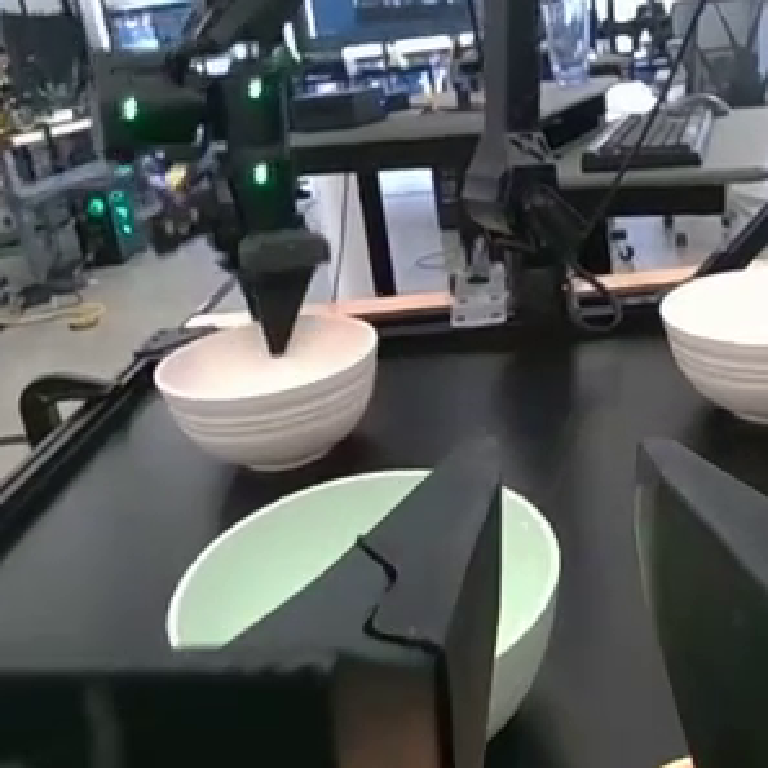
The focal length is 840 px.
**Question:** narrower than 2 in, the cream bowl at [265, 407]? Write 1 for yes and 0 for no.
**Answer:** 0

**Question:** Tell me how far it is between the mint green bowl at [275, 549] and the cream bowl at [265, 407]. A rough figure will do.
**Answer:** 6 in

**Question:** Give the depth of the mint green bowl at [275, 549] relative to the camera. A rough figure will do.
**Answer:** 15 in

